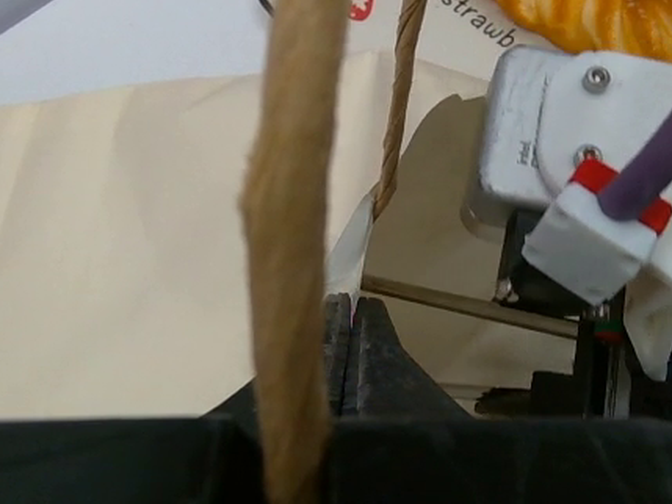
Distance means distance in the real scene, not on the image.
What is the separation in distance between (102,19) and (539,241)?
1.625 feet

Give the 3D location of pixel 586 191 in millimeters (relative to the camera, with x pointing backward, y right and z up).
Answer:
(-98, 41, 10)

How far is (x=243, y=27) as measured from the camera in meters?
0.469

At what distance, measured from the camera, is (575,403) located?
15.3cm

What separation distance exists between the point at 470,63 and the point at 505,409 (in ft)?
0.865

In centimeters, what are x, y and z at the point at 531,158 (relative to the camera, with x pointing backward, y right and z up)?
(-11.8, 3.8, 1.8)

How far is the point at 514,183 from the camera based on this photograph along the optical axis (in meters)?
0.116

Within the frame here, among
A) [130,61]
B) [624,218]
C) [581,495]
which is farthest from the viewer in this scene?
[130,61]

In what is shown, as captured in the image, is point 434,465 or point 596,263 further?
point 596,263

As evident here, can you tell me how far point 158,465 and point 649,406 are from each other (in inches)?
5.86

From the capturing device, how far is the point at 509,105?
4.81 inches

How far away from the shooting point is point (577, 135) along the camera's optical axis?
11.7 centimetres

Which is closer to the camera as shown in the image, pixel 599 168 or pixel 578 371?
pixel 599 168

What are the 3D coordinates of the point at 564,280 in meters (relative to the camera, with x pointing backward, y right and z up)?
(-0.110, 0.042, -0.005)

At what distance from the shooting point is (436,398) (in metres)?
0.085

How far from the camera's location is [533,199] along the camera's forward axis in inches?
4.54

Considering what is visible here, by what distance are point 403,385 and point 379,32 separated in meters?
0.389

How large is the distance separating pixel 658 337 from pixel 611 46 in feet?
0.923

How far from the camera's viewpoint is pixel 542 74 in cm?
12.4

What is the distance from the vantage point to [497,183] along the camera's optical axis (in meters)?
0.117

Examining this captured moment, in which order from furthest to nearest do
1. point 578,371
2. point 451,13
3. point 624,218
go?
1. point 451,13
2. point 578,371
3. point 624,218

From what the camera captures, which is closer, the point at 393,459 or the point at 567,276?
the point at 393,459

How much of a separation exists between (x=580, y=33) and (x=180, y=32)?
0.296m
